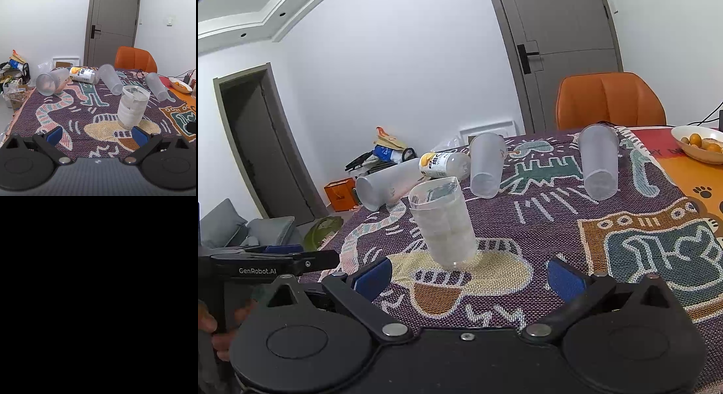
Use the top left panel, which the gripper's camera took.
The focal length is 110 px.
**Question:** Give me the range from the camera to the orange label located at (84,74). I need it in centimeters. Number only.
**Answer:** 46.6

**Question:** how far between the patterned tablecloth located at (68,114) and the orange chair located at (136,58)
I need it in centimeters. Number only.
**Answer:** 95.6

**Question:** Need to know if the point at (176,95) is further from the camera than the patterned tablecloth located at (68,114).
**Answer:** Yes.

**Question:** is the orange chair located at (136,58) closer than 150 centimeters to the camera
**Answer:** Yes.

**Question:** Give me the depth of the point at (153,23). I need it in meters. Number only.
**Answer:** 1.212

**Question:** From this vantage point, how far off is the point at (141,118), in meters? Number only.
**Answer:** 0.275

